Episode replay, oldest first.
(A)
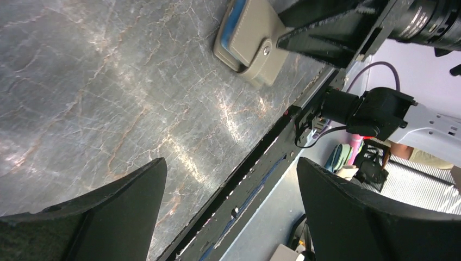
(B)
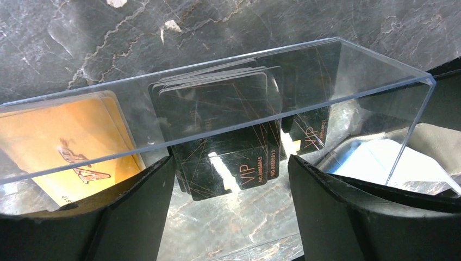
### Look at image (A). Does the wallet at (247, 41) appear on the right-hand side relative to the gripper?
Yes.

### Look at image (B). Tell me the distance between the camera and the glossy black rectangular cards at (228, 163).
About 14.8cm.

